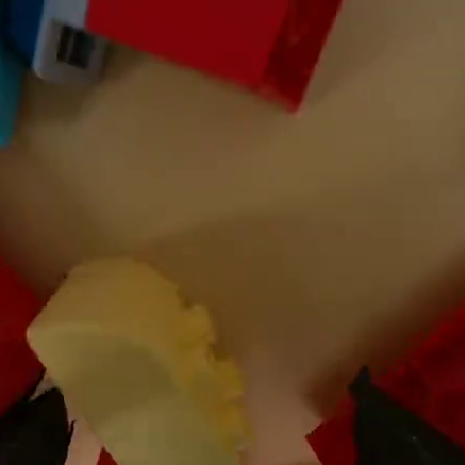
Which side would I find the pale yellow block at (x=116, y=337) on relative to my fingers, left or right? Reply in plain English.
With respect to the fingers, the pale yellow block at (x=116, y=337) is located on the left.
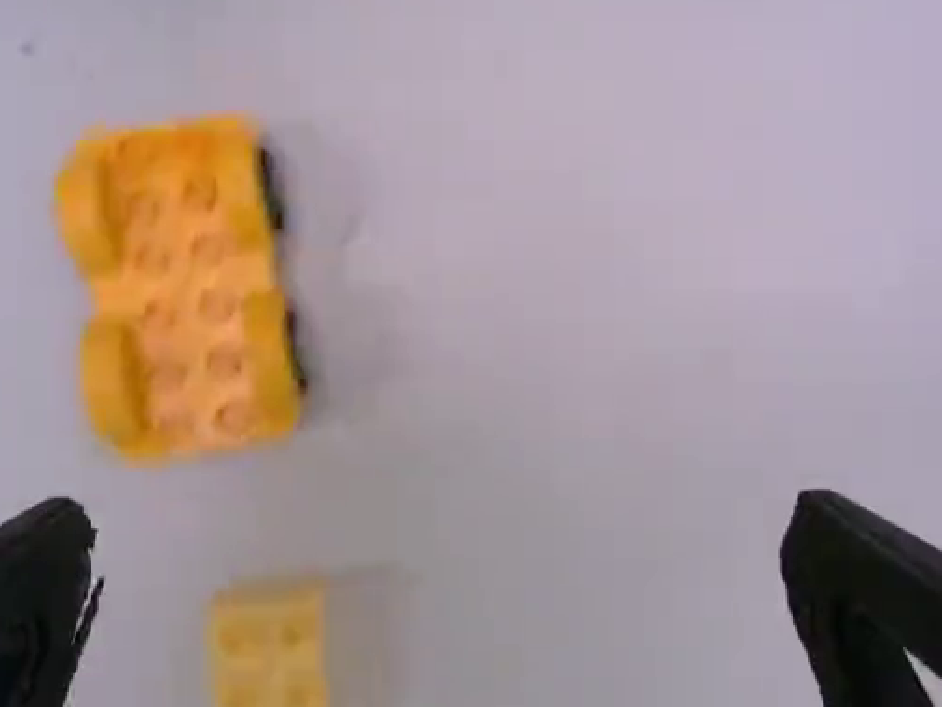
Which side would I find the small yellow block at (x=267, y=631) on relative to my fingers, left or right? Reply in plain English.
With respect to the fingers, the small yellow block at (x=267, y=631) is located on the left.
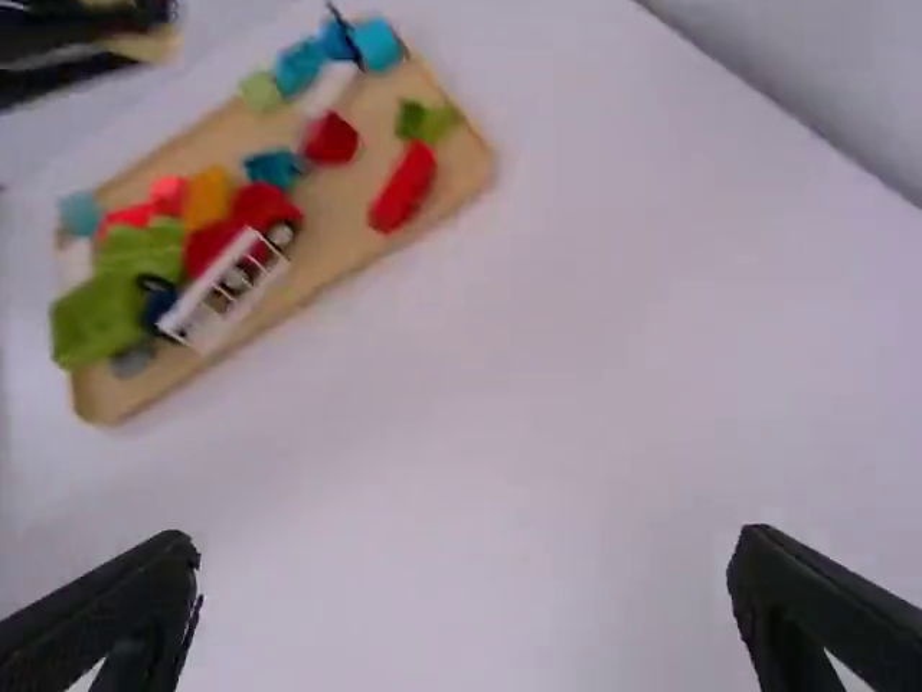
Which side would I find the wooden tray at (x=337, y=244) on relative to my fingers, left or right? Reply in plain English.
With respect to the fingers, the wooden tray at (x=337, y=244) is located on the left.
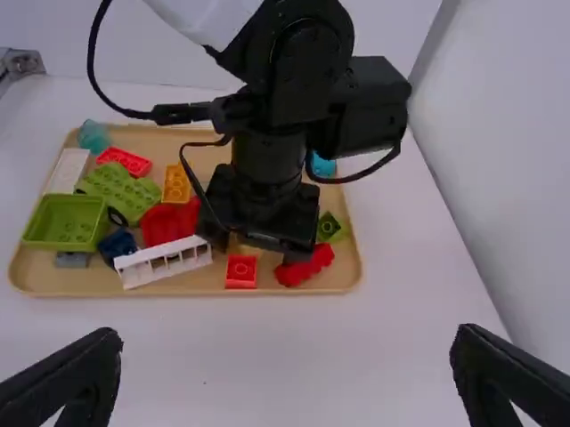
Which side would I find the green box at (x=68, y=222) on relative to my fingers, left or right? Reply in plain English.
With respect to the fingers, the green box at (x=68, y=222) is located on the left.
